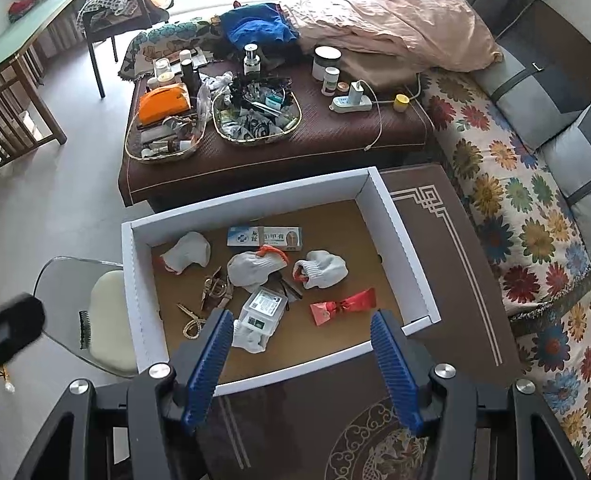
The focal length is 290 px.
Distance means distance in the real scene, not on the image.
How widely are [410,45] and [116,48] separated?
202.9cm

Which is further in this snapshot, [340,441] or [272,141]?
[272,141]

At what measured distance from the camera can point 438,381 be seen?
0.230 feet

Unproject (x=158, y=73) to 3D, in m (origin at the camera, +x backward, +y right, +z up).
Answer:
(-0.741, -0.436, 0.526)

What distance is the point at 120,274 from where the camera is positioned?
79.8 cm

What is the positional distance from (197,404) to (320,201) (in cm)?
54.8

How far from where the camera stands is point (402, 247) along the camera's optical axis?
0.484 metres

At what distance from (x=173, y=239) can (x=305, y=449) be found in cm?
47.6

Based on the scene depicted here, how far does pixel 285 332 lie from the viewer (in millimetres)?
506

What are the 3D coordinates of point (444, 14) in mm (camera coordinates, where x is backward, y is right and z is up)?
(-837, 630, 959)

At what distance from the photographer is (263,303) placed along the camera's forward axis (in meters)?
0.465

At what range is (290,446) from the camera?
1.398 ft

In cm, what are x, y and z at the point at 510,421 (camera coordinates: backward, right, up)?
(-5.2, 6.0, -5.1)

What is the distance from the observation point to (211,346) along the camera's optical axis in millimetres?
94

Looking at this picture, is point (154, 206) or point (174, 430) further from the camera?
point (154, 206)

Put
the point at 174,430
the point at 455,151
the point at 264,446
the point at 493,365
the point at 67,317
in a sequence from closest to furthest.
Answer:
1. the point at 174,430
2. the point at 264,446
3. the point at 493,365
4. the point at 67,317
5. the point at 455,151

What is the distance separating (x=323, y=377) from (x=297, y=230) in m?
0.281

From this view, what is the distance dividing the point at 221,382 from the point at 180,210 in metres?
0.313

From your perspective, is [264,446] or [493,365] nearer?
[264,446]

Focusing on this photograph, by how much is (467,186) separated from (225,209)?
0.843 m

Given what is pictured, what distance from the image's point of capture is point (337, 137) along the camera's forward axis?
2.619 ft

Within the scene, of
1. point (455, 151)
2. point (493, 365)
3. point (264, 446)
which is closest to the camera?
point (264, 446)

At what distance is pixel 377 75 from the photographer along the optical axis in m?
0.843
